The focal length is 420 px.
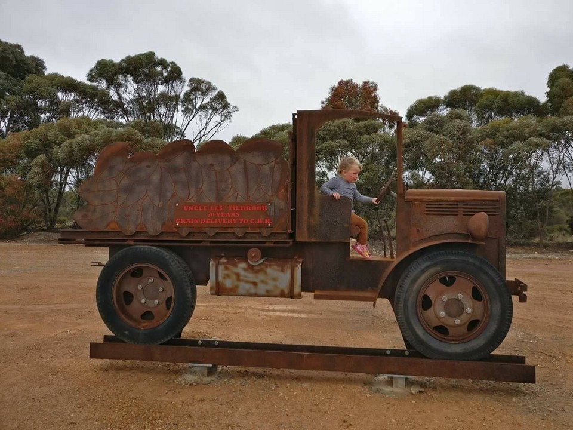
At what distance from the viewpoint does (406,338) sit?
14.0 feet

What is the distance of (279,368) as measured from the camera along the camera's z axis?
429 centimetres

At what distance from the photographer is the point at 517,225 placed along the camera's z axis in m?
17.6

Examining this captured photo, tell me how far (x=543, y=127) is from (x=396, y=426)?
16.8 m

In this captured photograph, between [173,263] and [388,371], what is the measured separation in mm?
2446

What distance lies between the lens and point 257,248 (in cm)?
450

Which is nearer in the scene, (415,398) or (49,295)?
(415,398)

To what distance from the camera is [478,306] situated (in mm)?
4070

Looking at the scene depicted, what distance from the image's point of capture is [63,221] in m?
25.1

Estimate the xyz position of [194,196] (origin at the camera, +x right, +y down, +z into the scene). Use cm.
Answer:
(-98, -20, 448)

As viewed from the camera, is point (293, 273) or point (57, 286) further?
point (57, 286)

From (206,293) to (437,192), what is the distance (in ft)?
21.1

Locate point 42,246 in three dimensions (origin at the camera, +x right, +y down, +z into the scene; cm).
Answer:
(-1040, 136, 1788)

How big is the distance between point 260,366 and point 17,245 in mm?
17896

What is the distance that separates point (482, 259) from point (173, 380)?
3.34 metres

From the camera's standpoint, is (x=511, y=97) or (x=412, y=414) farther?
(x=511, y=97)

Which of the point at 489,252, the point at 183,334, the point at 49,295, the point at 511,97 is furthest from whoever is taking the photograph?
the point at 511,97

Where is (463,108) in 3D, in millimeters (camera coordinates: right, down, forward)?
(10990, -6616, 26094)

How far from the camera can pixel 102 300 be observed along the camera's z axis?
4543mm

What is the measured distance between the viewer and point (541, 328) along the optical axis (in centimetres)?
670

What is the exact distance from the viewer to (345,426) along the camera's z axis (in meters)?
3.51

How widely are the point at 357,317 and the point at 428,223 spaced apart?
3.60 metres

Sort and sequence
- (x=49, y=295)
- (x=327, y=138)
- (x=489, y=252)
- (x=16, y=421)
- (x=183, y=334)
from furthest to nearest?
1. (x=327, y=138)
2. (x=49, y=295)
3. (x=183, y=334)
4. (x=489, y=252)
5. (x=16, y=421)
